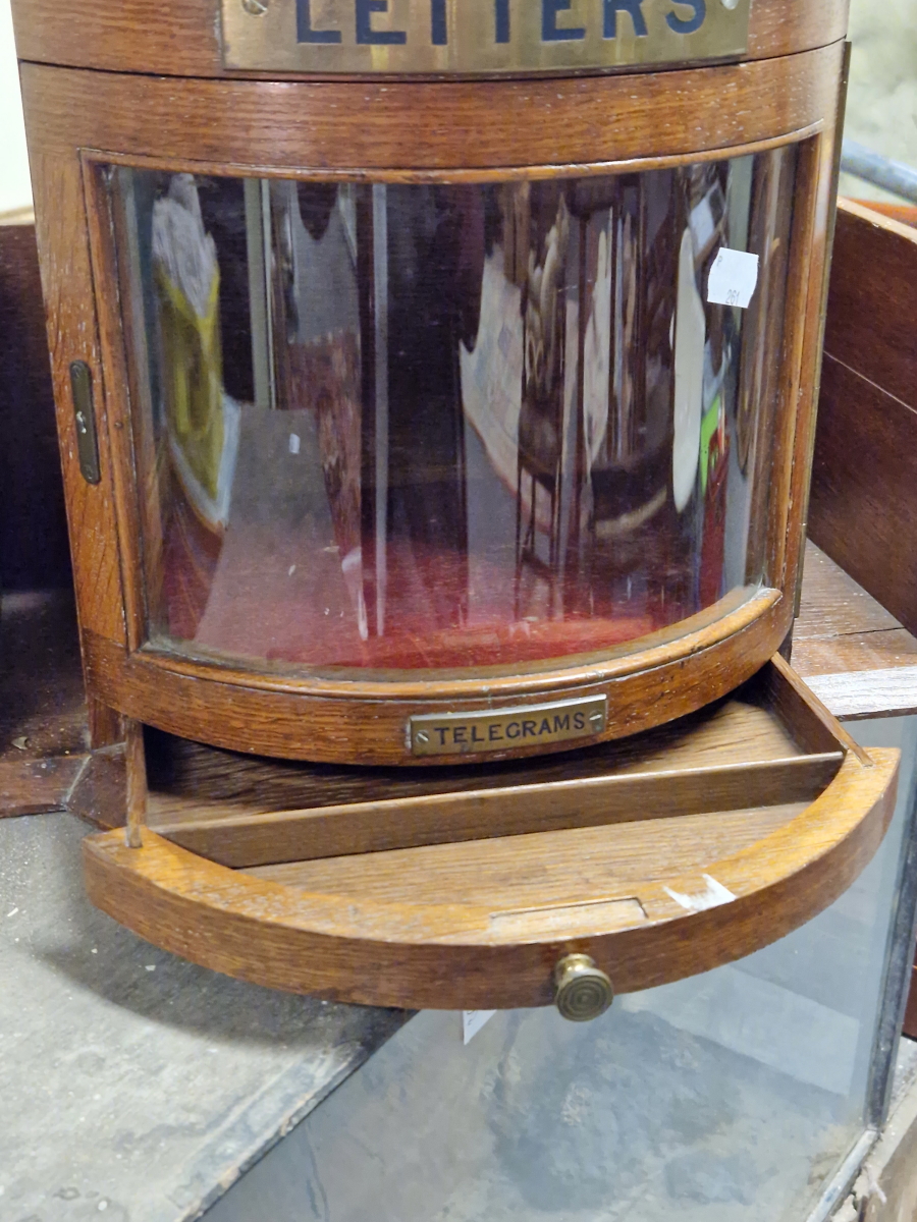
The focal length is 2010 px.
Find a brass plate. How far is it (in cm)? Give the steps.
Position in the image: (505, 727)
Edges: (410, 739), (605, 715)
Apparent size = √((605 - 410)² + (739 - 715)²) = 196 px
Actual size ≈ 7.8 cm
Distance = focal length × actual size / apparent size = 2010 × 7.8 / 196 = 80.0 cm
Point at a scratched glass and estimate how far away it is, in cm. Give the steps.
Position in the image: (448, 411)
Edges: (136, 436), (776, 383)
Apparent size = √((776 - 136)² + (436 - 383)²) = 642 px
Actual size ≈ 25.9 cm
Distance = focal length × actual size / apparent size = 2010 × 25.9 / 642 = 81.1 cm
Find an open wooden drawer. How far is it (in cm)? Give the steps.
Position in the image: (506, 859)
Edges: (91, 896), (885, 823)
Apparent size = √((885 - 91)² + (896 - 823)²) = 797 px
Actual size ≈ 31.0 cm
Distance = focal length × actual size / apparent size = 2010 × 31.0 / 797 = 78.2 cm
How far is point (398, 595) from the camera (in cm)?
85.7
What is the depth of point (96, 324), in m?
0.77
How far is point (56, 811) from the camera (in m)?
0.89
